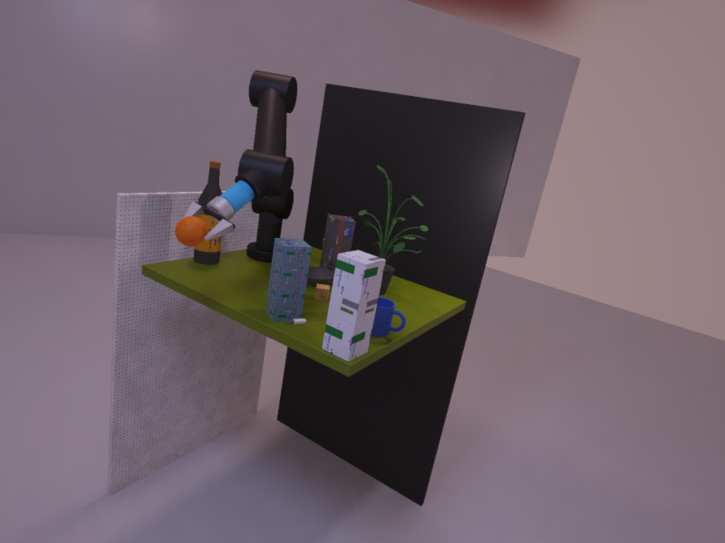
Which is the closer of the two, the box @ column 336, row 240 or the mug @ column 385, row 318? Going with the mug.
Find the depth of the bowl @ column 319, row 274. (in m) I'd say 1.51 m.
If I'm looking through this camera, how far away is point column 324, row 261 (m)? Looks like 1.52 m.
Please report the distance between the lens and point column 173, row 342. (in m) I'd estimate 1.68 m.
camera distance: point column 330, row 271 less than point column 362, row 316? no
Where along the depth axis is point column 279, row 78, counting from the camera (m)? About 1.34 m.
